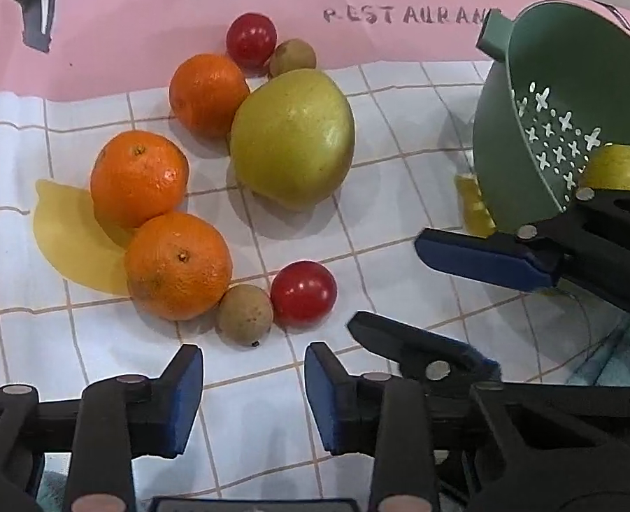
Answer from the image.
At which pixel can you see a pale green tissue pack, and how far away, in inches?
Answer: No pale green tissue pack visible
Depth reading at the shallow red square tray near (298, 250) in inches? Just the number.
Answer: Not in this picture
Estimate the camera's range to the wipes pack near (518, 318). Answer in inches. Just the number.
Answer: No wipes pack visible
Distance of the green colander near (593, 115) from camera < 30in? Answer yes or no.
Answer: Yes
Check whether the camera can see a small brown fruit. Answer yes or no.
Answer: Yes
